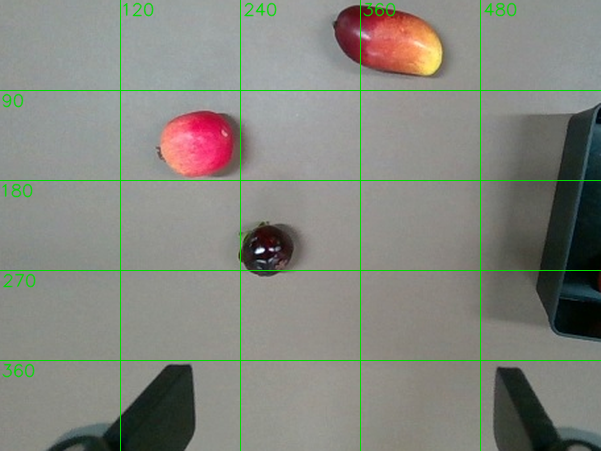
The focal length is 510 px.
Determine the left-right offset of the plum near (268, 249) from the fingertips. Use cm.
11.4 centimetres left.

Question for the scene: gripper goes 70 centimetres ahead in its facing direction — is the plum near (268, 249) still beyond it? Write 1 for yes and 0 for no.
0

